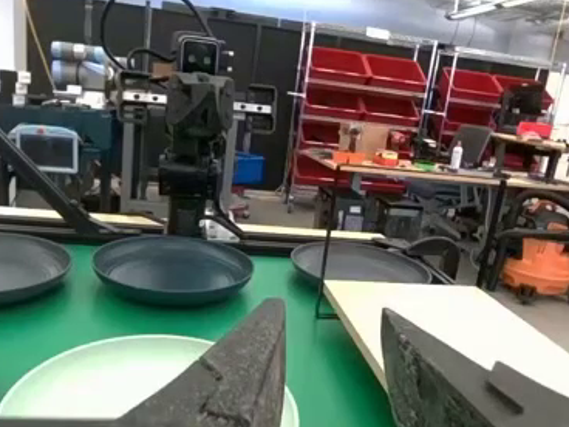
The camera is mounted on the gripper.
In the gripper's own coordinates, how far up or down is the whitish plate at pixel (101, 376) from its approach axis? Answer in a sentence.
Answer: The up/down move of the end effector in its own frame that lines it up with the whitish plate at pixel (101, 376) is 7.1 inches down.
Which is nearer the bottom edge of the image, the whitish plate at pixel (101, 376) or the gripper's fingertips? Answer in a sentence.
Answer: The whitish plate at pixel (101, 376) is closer to the bottom edge than the gripper's fingertips.
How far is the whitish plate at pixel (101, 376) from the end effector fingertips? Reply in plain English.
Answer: Straight-line range from the fingertips to the whitish plate at pixel (101, 376): 12.5 inches.
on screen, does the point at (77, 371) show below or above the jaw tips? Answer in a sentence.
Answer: The point at (77, 371) appears below the jaw tips in the image.
